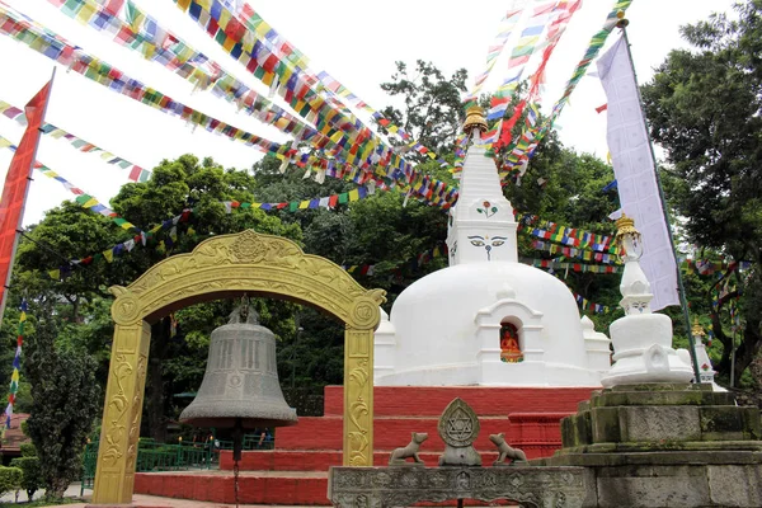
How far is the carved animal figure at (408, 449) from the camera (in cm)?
463.7
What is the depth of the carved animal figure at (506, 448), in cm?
466.4
